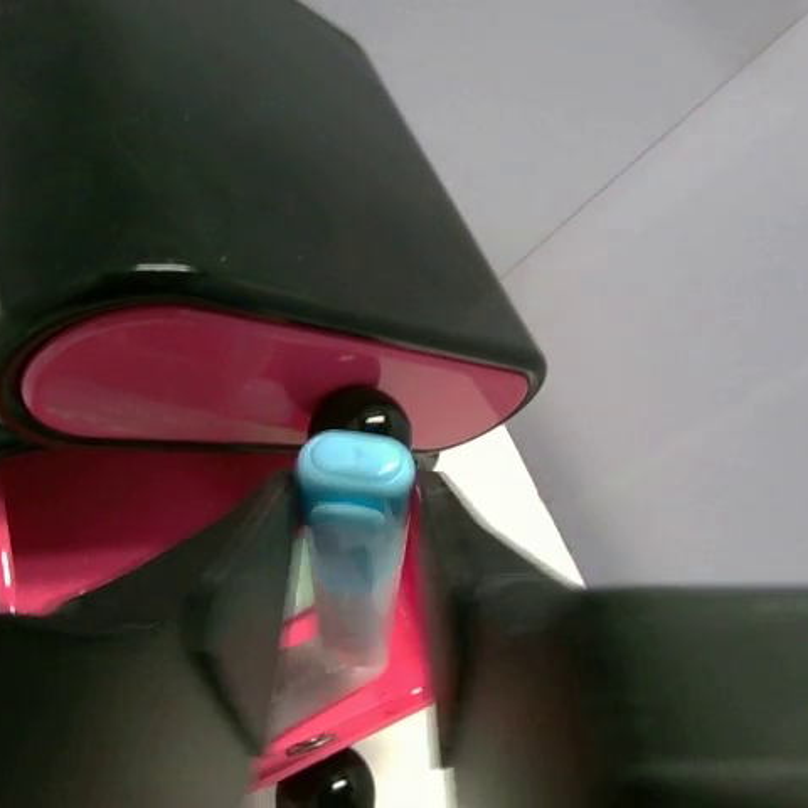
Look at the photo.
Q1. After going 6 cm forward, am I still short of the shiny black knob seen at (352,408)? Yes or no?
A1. No.

